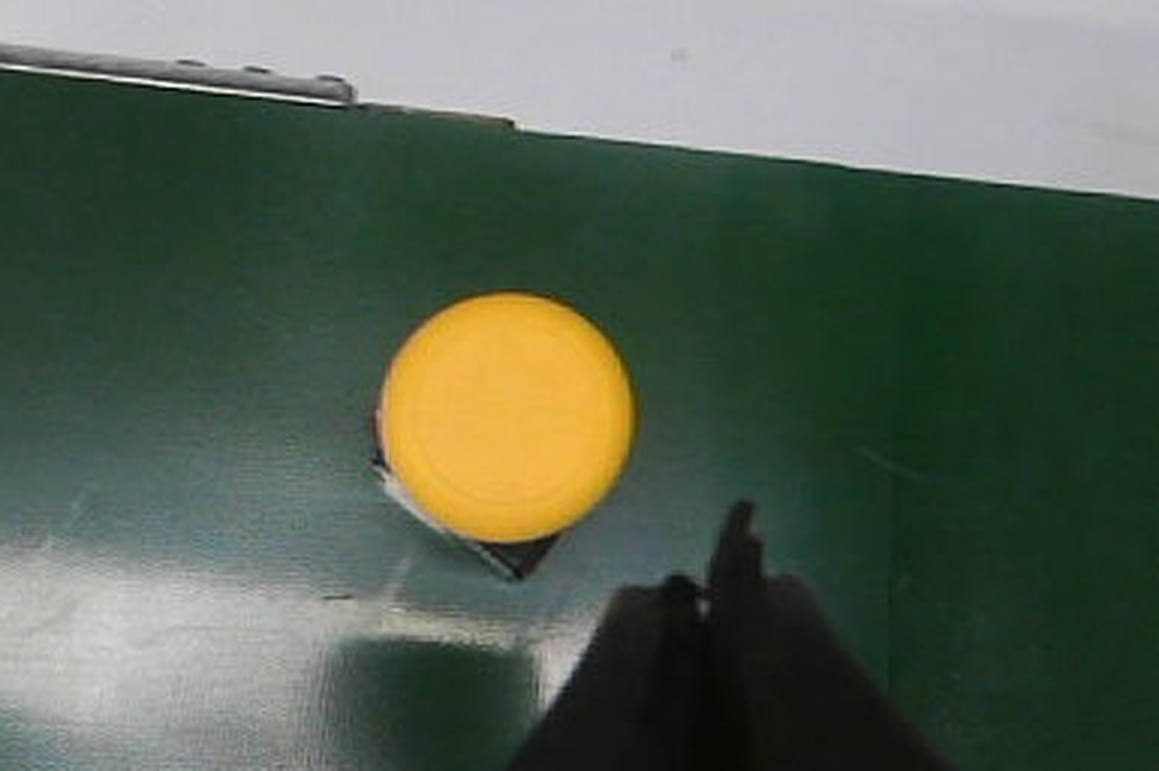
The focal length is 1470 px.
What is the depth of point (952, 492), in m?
0.311
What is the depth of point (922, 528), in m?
0.308
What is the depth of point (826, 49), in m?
0.398
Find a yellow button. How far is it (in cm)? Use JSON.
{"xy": [504, 396], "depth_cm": 20.2}
